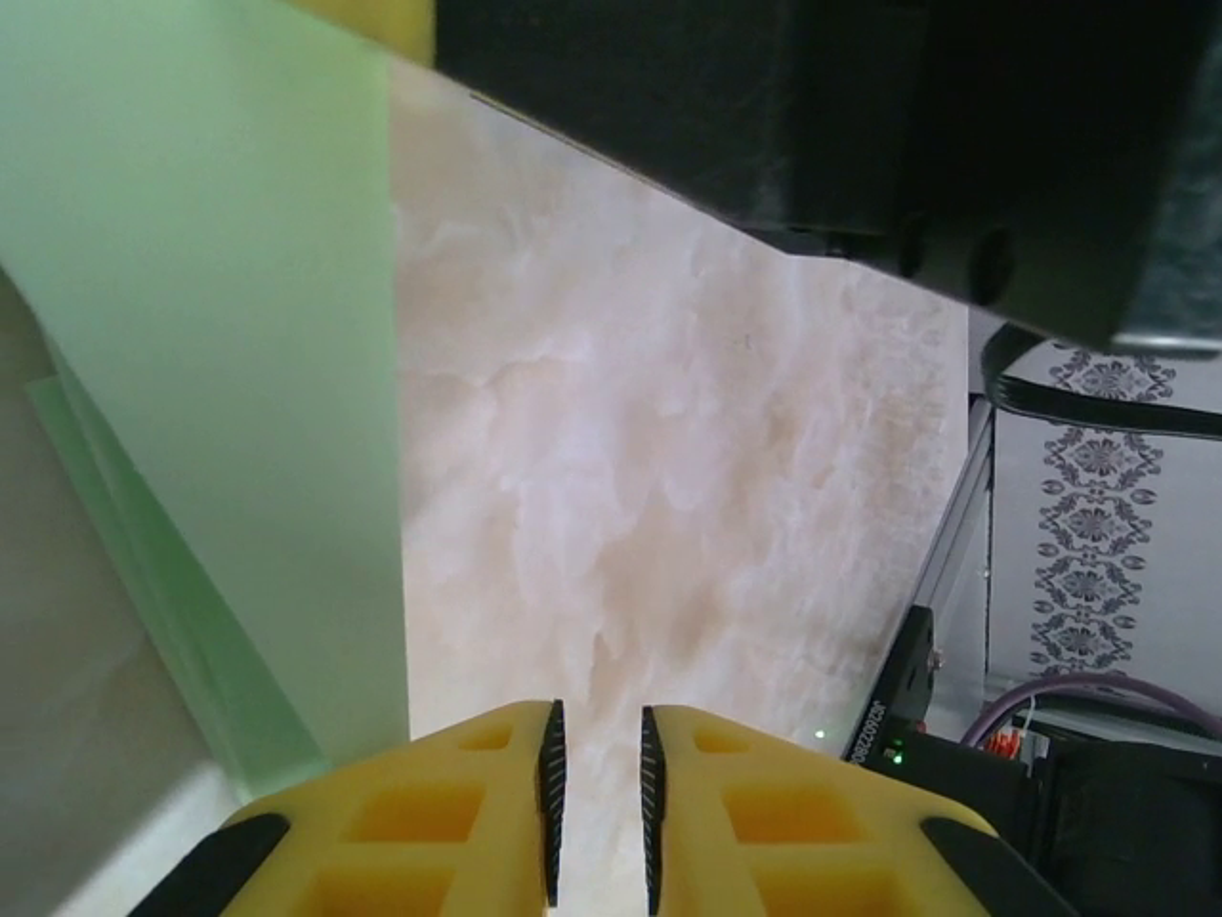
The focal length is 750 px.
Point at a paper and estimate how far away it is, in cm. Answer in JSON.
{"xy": [212, 344], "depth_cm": 8.8}
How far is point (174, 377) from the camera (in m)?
0.085
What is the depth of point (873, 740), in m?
0.344
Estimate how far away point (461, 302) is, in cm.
12.0
